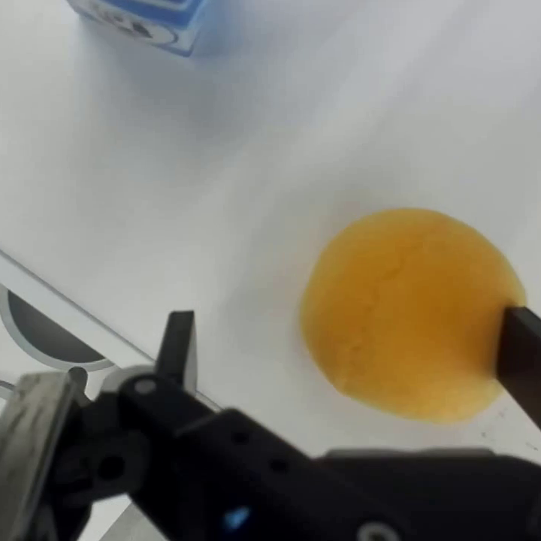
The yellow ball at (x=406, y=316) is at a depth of 153 mm.
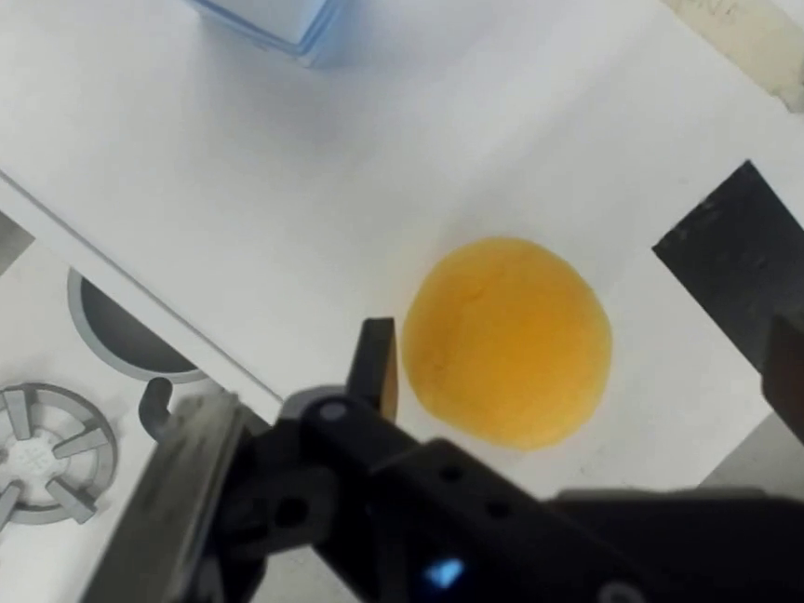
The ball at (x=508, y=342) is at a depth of 199 mm.
